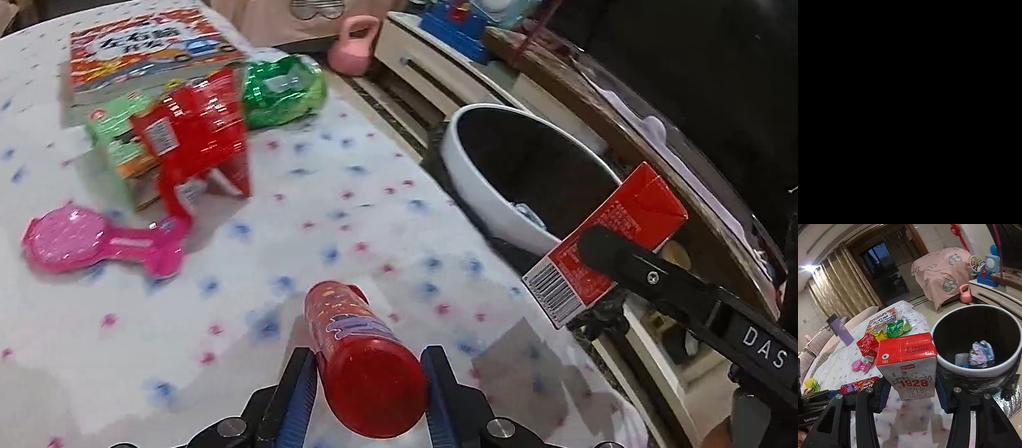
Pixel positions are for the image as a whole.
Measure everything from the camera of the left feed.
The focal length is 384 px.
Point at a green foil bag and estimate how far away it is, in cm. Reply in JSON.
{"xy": [281, 92], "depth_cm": 27.3}
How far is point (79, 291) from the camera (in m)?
0.161
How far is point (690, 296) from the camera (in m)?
0.098
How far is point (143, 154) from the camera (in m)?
0.190
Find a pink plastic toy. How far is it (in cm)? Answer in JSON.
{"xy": [98, 244], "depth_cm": 17.0}
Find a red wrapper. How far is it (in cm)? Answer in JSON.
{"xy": [198, 133], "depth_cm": 16.6}
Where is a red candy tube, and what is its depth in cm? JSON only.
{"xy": [362, 368], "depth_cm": 10.0}
